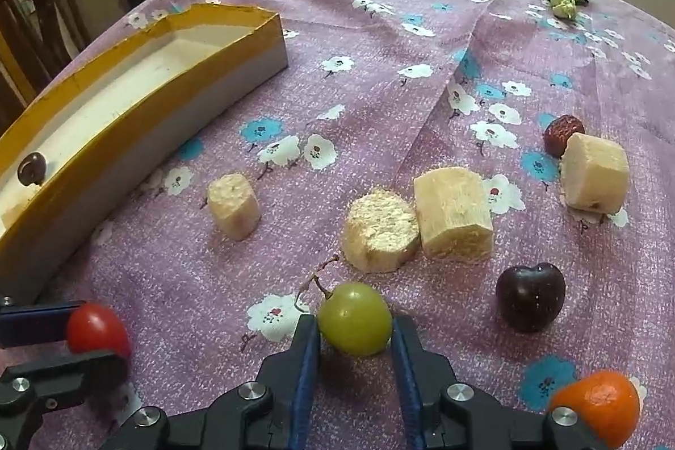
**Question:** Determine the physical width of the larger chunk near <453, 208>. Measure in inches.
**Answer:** 1 inch.

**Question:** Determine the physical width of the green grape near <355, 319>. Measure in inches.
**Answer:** 1 inch.

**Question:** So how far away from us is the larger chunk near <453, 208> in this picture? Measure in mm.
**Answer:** 126 millimetres.

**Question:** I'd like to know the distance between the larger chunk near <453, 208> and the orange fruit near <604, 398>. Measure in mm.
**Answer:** 87 millimetres.

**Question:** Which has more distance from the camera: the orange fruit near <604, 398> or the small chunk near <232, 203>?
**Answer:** The small chunk.

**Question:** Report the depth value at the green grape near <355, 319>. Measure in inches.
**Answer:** 4 inches.

